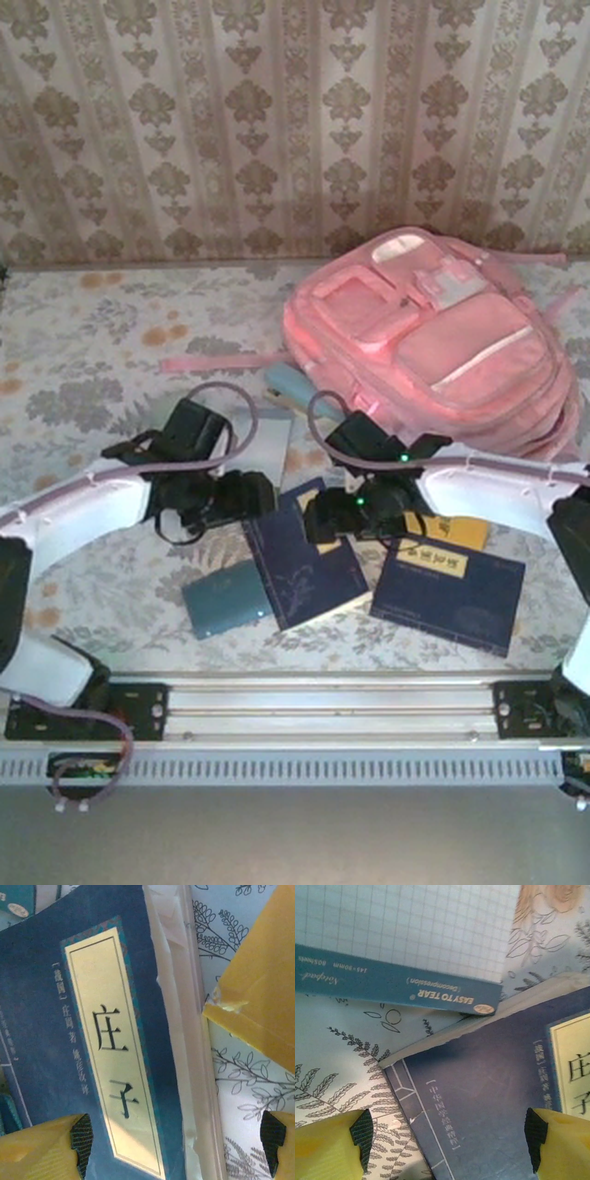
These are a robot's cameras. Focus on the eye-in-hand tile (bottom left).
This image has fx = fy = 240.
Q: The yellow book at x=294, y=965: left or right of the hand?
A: right
